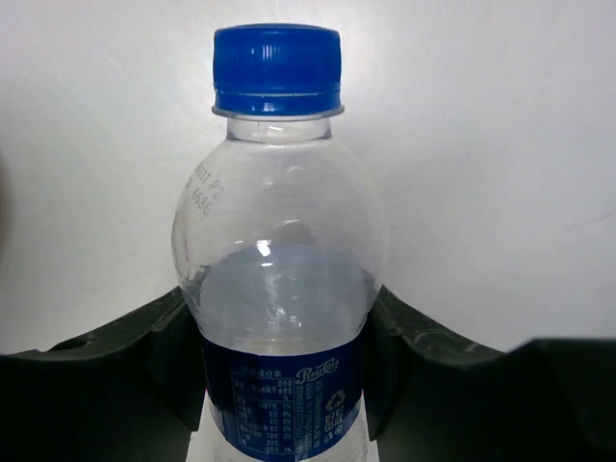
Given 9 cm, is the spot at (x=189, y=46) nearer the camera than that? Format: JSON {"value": false}
